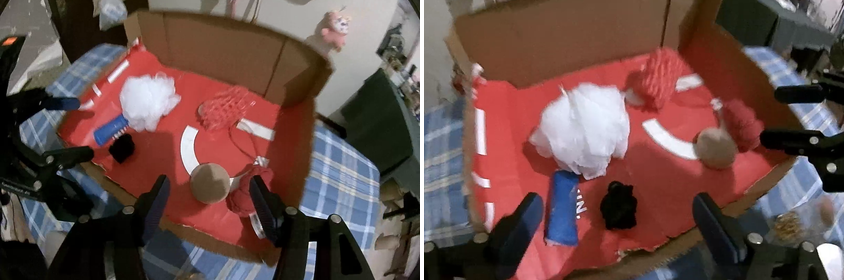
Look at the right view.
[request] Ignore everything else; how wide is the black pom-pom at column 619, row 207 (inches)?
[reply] 1.4 inches
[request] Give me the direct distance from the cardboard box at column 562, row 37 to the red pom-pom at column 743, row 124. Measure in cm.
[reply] 26.2 centimeters
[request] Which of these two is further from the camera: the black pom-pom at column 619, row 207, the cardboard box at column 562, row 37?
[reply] the cardboard box
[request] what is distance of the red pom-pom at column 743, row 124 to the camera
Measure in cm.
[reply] 24.2 centimeters
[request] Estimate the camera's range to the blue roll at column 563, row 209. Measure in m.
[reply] 0.187 meters
